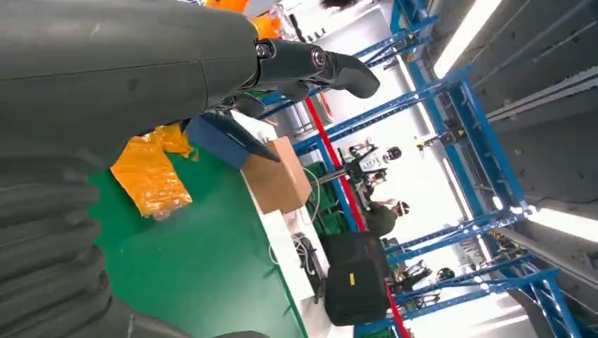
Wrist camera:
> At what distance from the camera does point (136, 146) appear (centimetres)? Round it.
47
